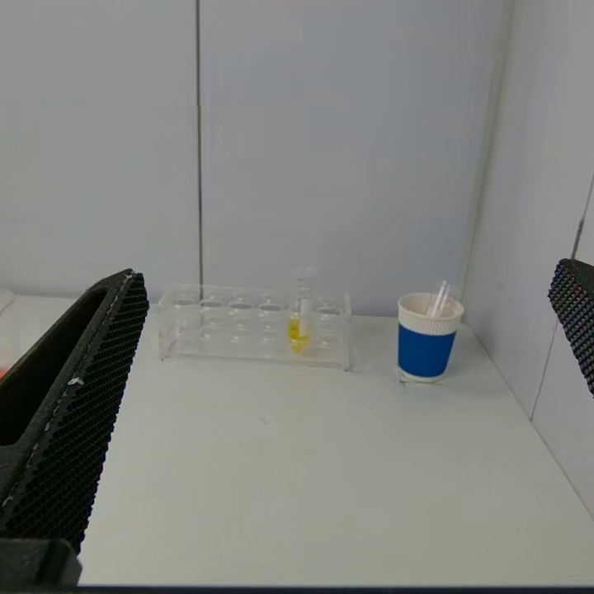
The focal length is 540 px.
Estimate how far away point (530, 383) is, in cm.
59.9
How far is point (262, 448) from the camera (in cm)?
52.1
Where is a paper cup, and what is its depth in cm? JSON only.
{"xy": [426, 332], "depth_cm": 61.9}
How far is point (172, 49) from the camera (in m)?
0.703
